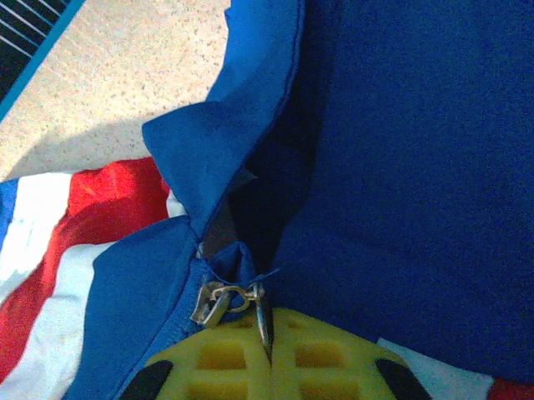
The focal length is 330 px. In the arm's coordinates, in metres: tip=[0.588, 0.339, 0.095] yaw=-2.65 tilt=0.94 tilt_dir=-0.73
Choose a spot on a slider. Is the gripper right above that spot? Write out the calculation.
Slider: pixel (209, 304)
Going straight down, the gripper lands at: (326, 329)
Gap right in the image ≈ -0.009 m
Gap up in the image ≈ 0.005 m
Image right, in the arm's axes = (cos(yaw), sin(yaw)) = (cos(-2.65), sin(-2.65)) = (-0.882, -0.472)
Image up, in the arm's axes = (-sin(yaw), cos(yaw)) = (0.472, -0.882)
Move = gap right × image right + gap up × image up = -0.009 × (-0.882, -0.472) + 0.005 × (0.472, -0.882) = (0.010, 0.000) m
New position = tip + move = (0.588, 0.339) + (0.010, 0.000) = (0.598, 0.339) m
Distance to move = √(0.010² + 0.000²) = 0.010 m
Lined up (within 0.02 m)? 0.010 < 0.02, so yes
